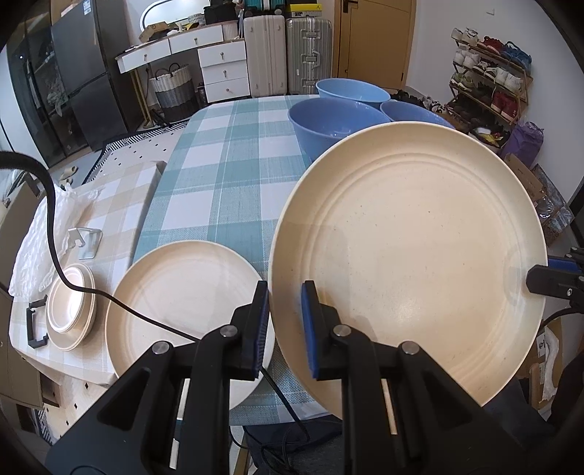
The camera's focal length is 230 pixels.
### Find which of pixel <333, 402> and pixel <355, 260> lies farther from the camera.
pixel <355, 260>

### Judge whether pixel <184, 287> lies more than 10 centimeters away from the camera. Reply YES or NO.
YES.

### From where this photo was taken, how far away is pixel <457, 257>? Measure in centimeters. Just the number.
11.2

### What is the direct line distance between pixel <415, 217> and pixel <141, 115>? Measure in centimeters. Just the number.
214.3

